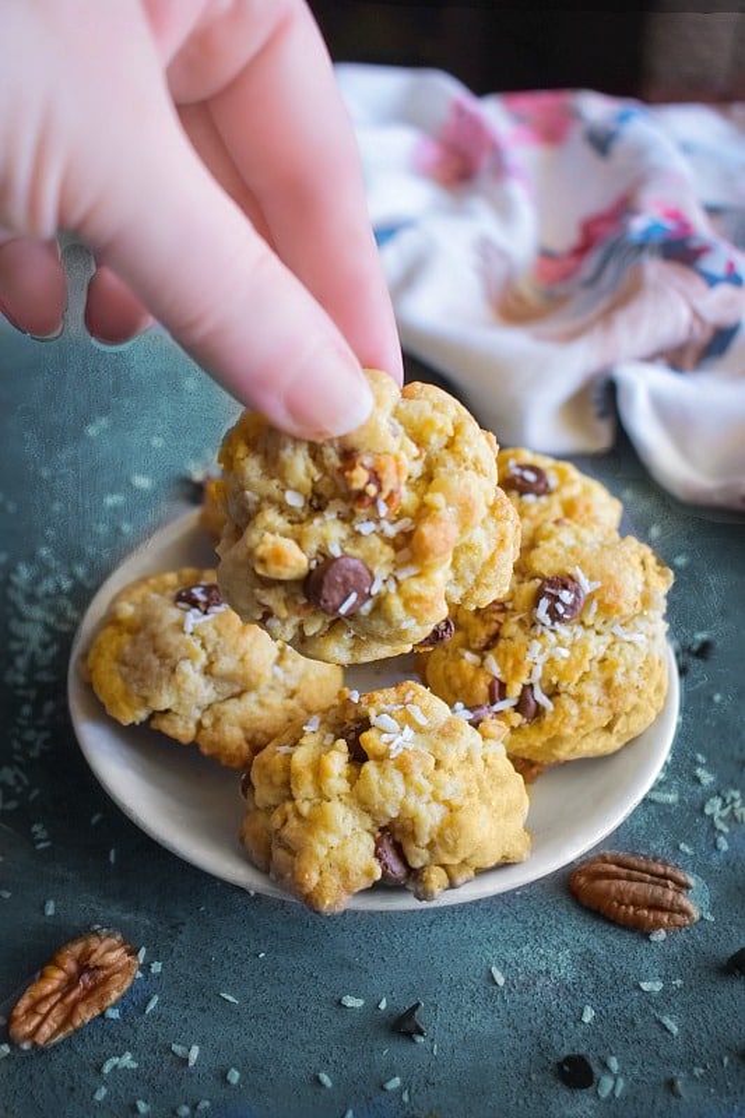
the pecan half near [635, 890] real width: 17mm
the white ceramic plate long side: 134mm
true length of the pecan half near [635, 890]: 31mm
true distance the pecan half near [635, 890] to the cookie near [364, 527]: 126mm
